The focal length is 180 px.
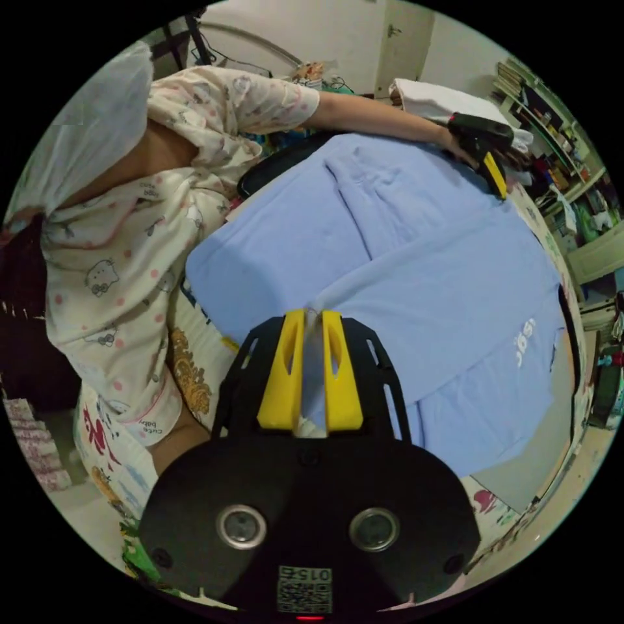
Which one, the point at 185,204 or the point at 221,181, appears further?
the point at 221,181

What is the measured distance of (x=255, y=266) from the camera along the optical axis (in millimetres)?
307

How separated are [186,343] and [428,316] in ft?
1.521

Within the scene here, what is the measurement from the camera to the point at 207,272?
0.281 meters

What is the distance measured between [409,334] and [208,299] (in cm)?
34.2

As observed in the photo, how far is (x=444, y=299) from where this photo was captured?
0.901 feet

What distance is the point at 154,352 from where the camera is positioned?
0.827 feet

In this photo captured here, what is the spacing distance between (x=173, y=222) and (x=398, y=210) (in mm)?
416

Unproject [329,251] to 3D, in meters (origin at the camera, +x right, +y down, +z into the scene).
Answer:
(0.033, -0.114, 0.309)

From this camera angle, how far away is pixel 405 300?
27.9 cm

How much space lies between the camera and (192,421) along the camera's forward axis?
11.92 inches

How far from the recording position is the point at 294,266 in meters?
0.309

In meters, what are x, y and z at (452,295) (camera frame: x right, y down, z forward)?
(0.258, -0.039, 0.274)

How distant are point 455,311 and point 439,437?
0.245 meters

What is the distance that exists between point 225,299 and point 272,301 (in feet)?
0.267

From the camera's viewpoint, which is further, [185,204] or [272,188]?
[272,188]

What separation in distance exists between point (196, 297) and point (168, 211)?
0.162m

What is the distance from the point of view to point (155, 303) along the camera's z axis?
0.846 ft

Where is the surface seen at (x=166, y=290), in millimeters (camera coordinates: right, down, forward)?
(-272, -50, 281)

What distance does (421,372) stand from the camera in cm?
26.7

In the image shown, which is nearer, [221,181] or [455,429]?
[455,429]
